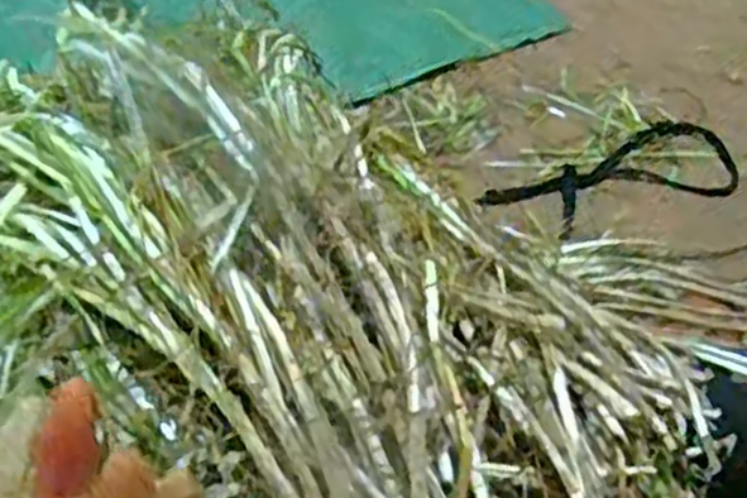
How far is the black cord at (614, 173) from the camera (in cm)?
115.7
